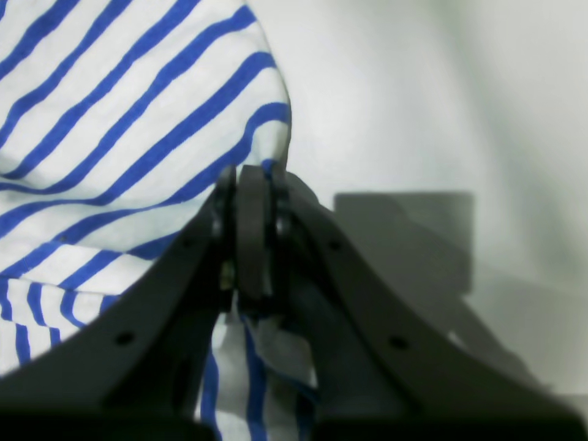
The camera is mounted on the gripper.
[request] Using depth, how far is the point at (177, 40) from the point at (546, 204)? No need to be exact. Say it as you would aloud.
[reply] one hundred forty millimetres
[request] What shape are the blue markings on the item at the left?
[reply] Long, narrow stripes
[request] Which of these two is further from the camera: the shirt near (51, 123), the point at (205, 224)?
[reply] the shirt near (51, 123)
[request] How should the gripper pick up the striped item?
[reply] Pinch a fold gently and lift slowly
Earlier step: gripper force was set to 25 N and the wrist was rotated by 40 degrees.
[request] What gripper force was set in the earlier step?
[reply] The gripper force was set to 25 N.
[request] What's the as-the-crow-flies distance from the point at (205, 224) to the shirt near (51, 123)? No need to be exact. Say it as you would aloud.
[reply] one hundred ten millimetres
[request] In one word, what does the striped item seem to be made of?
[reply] Fabric
